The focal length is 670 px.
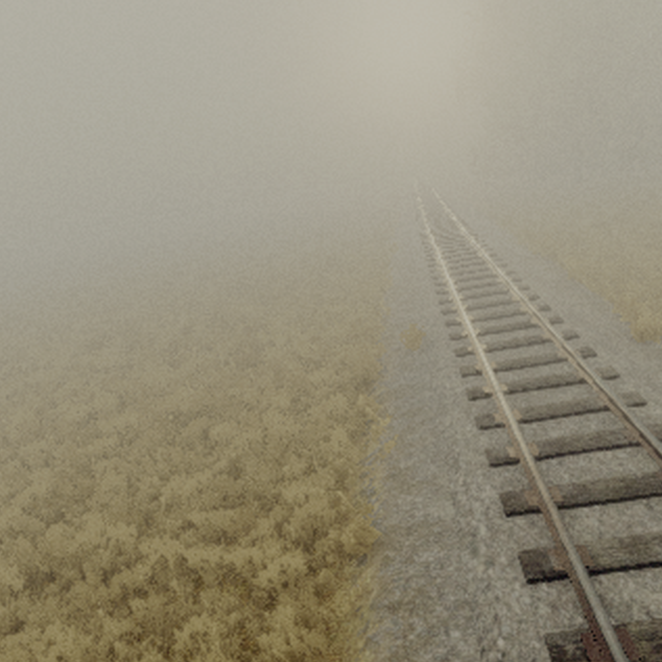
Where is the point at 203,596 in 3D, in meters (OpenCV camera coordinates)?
(-1.50, 3.16, 8.18)

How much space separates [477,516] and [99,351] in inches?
642

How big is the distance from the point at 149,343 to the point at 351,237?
19.6 metres

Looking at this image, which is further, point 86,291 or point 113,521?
point 86,291

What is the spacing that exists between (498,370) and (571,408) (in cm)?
235

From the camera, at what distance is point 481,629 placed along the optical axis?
20.3 feet

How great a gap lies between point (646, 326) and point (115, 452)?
34.9 feet

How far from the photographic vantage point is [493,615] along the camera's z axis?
623 cm

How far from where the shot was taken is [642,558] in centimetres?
637

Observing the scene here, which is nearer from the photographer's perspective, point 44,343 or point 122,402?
point 122,402

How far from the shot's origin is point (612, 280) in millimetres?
18054

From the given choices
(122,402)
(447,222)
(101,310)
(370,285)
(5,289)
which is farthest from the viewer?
(5,289)

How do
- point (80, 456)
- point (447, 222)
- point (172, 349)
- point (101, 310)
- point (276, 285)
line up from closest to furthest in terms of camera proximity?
point (80, 456) < point (172, 349) < point (276, 285) < point (101, 310) < point (447, 222)

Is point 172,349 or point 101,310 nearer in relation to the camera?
point 172,349

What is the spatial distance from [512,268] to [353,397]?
10.0 metres

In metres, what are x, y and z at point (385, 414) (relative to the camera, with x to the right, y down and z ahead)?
(1.00, 1.48, 12.01)

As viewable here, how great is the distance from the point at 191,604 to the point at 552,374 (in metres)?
6.86

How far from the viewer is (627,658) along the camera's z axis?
5.04 metres

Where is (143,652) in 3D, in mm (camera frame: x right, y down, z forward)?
(-1899, 3267, 7019)

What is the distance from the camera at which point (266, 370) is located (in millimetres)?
16441

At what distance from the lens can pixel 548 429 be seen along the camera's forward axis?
9.56 metres
